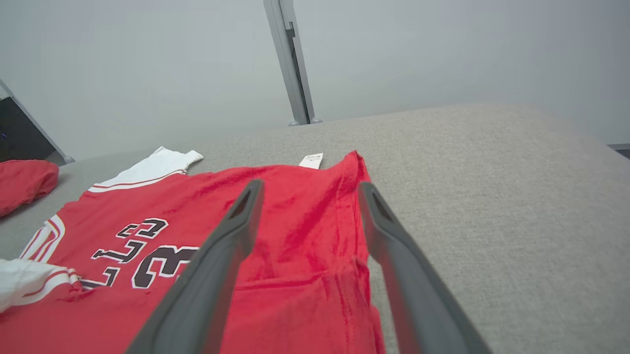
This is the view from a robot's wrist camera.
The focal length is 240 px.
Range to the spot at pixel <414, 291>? Depth: 63 mm.
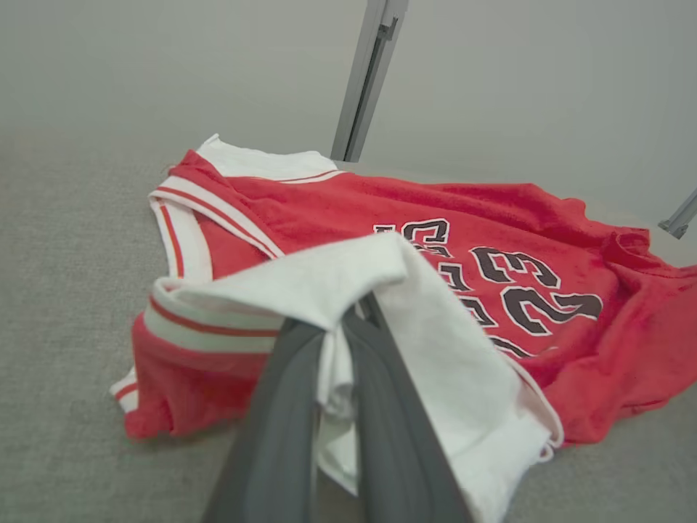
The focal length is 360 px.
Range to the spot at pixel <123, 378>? Depth: 150 mm.
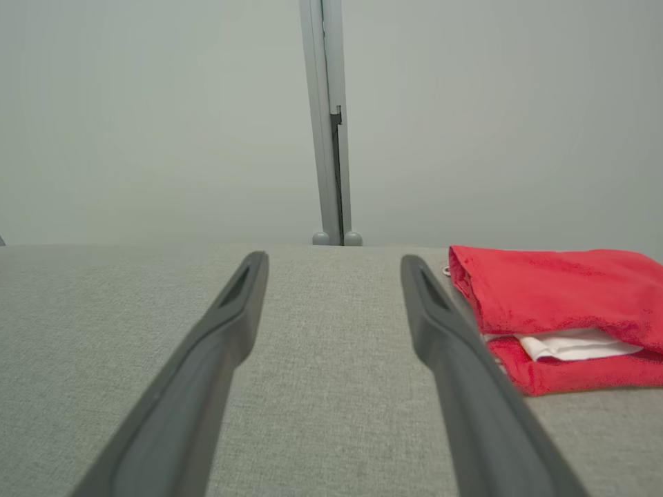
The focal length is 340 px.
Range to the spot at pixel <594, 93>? Depth: 524 mm.
